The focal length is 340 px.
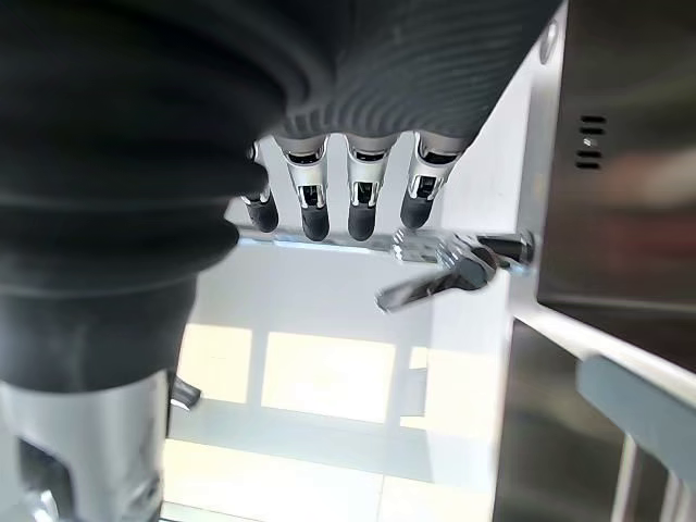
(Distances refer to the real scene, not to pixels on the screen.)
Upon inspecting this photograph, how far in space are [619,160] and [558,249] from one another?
10.0cm

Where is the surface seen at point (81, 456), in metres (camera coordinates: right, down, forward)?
(-0.048, 0.034, 0.066)

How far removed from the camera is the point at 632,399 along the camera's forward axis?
0.609ft

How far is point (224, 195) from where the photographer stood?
0.065 m

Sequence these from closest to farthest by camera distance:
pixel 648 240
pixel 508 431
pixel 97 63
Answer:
1. pixel 97 63
2. pixel 648 240
3. pixel 508 431

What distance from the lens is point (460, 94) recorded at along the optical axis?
79 millimetres

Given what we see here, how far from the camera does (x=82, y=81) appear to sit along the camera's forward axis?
0.150 feet

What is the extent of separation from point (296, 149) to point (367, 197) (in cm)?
5.5

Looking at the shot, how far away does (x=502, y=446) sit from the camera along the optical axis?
1.446 ft

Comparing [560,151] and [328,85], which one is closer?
[328,85]

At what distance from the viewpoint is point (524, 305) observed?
0.387 metres

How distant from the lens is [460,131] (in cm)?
9.5

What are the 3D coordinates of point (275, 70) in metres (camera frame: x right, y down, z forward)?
(-0.010, -0.036, 0.060)

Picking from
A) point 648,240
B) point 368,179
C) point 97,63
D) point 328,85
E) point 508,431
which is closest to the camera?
point 97,63

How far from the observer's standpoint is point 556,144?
344 mm

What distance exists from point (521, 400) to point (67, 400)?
1.581 feet

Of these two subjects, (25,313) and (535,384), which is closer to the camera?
(25,313)

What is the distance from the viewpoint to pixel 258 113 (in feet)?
0.208

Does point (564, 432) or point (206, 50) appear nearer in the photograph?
point (206, 50)

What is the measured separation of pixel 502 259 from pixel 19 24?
0.391m

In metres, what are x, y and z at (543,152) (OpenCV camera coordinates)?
(0.224, -0.132, 0.363)

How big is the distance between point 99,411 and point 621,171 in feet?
1.455

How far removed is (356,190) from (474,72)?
0.303 ft
